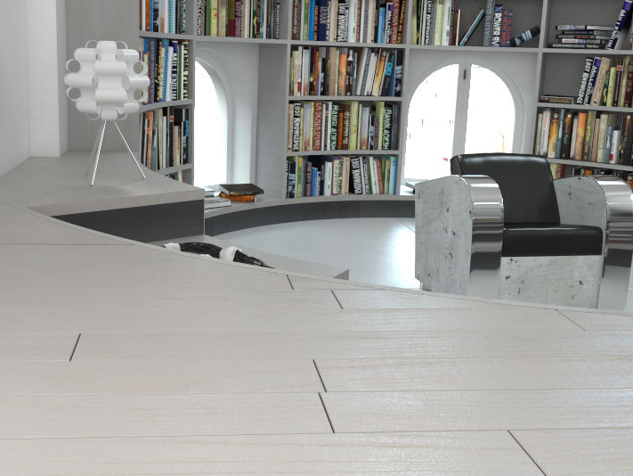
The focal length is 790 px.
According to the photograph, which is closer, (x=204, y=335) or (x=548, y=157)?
(x=204, y=335)

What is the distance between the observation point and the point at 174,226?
284 cm

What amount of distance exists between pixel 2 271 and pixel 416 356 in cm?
96

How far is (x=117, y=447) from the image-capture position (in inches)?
39.6

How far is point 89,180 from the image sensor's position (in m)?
2.97

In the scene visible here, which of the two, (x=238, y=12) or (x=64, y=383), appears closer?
(x=64, y=383)

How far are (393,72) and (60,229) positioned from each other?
4098mm

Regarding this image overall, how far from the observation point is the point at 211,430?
1.06 meters

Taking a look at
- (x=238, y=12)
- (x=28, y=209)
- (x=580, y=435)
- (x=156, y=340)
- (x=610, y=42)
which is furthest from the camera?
(x=610, y=42)

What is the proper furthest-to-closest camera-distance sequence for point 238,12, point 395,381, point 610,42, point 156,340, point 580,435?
point 610,42
point 238,12
point 156,340
point 395,381
point 580,435

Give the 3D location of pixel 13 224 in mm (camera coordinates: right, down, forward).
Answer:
(-862, -39, 2198)

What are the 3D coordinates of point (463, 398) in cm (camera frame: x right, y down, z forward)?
(22, 24, 121)

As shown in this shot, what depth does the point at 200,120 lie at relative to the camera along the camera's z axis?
86.8 ft

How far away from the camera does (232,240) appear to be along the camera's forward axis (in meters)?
5.08

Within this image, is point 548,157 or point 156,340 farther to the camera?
point 548,157

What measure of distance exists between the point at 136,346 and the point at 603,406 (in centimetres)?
75

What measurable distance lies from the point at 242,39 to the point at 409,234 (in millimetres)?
1727

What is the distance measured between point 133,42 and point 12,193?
4.51ft

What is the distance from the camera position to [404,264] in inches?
185

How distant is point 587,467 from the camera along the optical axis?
3.38 feet

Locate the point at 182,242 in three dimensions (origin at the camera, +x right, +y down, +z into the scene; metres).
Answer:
(-0.48, 0.02, 2.79)

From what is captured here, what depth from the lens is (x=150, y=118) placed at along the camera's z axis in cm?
433

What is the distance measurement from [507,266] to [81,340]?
2645 millimetres
